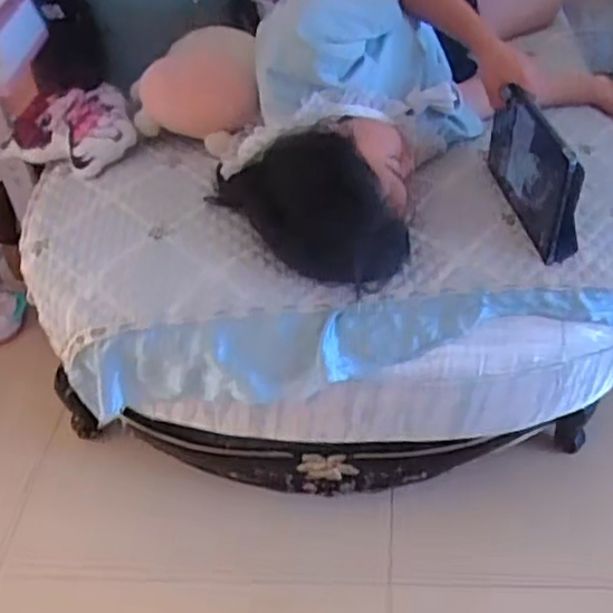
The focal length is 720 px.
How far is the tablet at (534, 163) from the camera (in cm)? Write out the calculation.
Edges: (496, 110), (578, 248)
True size ≈ 23.4 cm
Size in pixels = √((578 − 496)² + (248 − 110)²) = 161 px
Depth = focal length × true size ÷ size in pixels = 720 × 23.4 ÷ 161 = 104.6 cm
